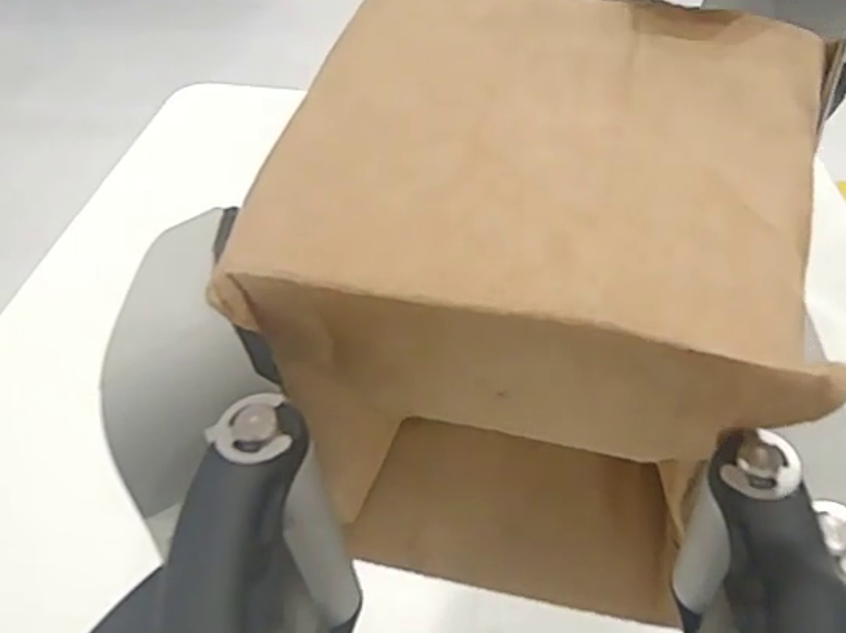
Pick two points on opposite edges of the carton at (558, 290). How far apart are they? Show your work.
Real span ≈ 7.3 cm
Edge pixels: (235, 221), (807, 343)
Span in pixels = √((807 − 235)² + (343 − 221)²) = 585 px
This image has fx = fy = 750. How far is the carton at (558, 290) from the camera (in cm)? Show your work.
Depth = focal length × real span ÷ span in pixels = 750 × 7.3 ÷ 585 = 9.4 cm
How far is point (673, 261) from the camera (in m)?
0.094
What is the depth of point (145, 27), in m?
2.211
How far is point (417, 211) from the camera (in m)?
0.097
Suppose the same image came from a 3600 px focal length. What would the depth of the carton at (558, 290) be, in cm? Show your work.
Depth = focal length × real span ÷ span in pixels = 3600 × 7.3 ÷ 585 = 44.9 cm
